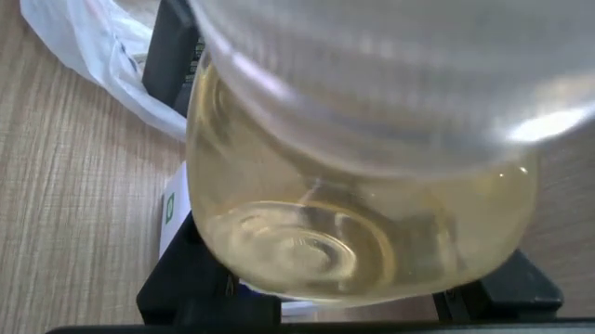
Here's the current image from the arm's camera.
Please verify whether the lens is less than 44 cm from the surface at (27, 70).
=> Yes
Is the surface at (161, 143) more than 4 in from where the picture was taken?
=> Yes
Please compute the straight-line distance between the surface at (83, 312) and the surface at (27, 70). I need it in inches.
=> 6.5 in
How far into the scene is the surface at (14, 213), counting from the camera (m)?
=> 0.162 m
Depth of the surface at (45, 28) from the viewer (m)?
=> 0.219 m
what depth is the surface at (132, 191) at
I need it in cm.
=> 20.1 cm
